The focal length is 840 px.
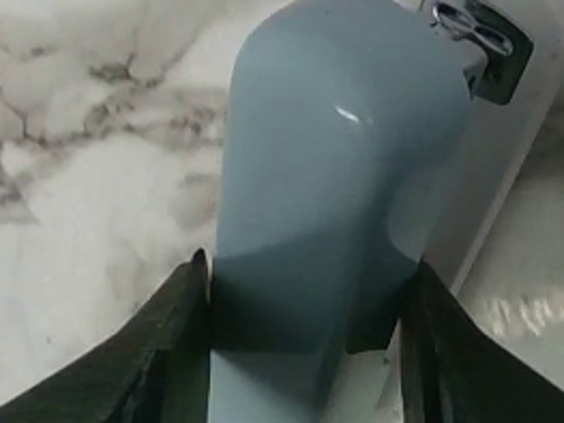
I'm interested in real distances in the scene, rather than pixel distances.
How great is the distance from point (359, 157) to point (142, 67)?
4.64 inches

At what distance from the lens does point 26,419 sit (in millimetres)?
83

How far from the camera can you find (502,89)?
14.4 centimetres

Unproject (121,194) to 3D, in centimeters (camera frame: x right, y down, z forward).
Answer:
(-4.3, -0.5, 23.0)

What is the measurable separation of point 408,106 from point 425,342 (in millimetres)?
29

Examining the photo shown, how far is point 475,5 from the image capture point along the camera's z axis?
141mm

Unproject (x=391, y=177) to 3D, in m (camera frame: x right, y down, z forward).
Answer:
(0.014, -0.004, 0.105)

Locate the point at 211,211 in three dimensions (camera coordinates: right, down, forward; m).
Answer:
(-0.017, 0.000, 0.214)

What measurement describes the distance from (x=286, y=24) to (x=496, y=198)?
69mm

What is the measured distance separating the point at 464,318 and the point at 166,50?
0.12 meters

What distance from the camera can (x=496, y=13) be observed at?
0.459 feet

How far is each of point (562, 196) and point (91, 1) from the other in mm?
124

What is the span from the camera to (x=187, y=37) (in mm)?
198

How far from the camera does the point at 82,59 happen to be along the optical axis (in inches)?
8.63

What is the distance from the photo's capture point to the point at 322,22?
0.346ft

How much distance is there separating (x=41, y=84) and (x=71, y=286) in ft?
0.20

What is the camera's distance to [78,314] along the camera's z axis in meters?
0.26

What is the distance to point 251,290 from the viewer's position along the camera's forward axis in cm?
13.1
